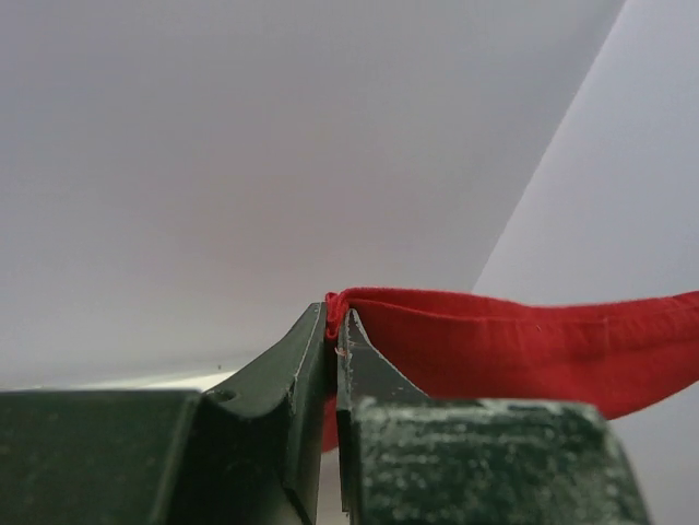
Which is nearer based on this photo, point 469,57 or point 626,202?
point 469,57

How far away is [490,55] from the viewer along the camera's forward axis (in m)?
0.743

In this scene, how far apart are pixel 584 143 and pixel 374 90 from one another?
0.502 meters

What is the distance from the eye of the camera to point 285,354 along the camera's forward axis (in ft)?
0.320

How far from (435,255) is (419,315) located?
85.2 centimetres

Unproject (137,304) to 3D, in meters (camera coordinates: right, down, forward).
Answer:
(-0.361, 0.064, 0.734)

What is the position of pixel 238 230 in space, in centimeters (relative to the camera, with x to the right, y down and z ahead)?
(-18.5, -6.3, 73.2)

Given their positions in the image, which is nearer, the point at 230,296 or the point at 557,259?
the point at 230,296

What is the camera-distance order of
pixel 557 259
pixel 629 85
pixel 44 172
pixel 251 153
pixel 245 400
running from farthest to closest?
pixel 557 259 → pixel 629 85 → pixel 251 153 → pixel 44 172 → pixel 245 400

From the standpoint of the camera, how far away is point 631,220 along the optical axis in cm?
82.1

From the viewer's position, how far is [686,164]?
74.6 centimetres

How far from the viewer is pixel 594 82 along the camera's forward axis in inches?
34.21

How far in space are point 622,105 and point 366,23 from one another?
0.555 m

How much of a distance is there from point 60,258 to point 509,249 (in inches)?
36.88

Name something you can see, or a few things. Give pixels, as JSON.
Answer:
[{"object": "red cloth", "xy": [513, 345]}]

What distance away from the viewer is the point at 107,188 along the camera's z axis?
1.951 ft

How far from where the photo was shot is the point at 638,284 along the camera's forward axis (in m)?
0.815

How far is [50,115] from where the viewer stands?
51.3 centimetres
